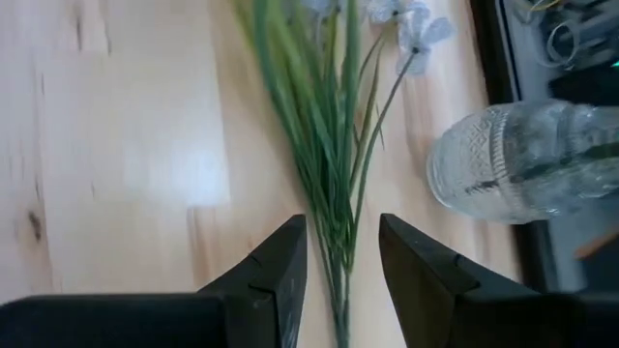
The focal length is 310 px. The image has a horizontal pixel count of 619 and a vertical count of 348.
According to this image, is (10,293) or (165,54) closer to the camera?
(10,293)

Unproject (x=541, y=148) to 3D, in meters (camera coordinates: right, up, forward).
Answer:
(0.113, 0.014, 0.153)

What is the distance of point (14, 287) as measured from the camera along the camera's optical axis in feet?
0.35

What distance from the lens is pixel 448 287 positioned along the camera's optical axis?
60 millimetres

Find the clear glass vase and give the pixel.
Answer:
(509, 159)

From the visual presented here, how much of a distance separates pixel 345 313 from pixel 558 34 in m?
0.32

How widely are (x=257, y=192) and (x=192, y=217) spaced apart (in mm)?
32

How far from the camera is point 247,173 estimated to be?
0.504 ft

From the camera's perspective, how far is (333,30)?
0.616ft

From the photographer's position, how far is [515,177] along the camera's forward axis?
0.522ft

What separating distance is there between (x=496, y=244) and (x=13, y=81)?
0.961ft

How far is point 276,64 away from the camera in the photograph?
0.17 metres

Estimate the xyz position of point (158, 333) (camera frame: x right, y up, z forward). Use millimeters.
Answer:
(-17, -17, 34)

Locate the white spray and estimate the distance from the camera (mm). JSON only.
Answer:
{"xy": [334, 145], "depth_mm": 173}

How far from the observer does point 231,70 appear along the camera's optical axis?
158 millimetres

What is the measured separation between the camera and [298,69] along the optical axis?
17.1cm

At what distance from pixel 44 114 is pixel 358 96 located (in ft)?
0.51

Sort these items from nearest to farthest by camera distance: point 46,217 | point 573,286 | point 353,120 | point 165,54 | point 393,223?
1. point 393,223
2. point 46,217
3. point 165,54
4. point 353,120
5. point 573,286

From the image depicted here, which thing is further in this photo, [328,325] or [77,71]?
[328,325]
